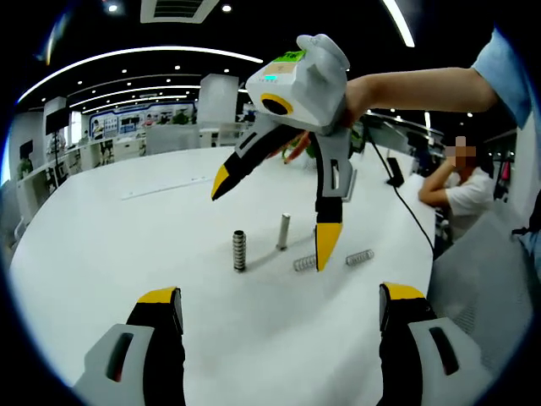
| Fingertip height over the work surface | 0.076 m |
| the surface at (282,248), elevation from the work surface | 0.000 m |
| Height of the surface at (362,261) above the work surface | 0.000 m |
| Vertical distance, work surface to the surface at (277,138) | 0.162 m |
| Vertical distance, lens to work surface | 0.178 m |
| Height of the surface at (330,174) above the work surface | 0.141 m |
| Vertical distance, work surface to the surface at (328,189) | 0.128 m |
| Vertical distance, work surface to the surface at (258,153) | 0.142 m |
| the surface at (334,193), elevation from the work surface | 0.127 m |
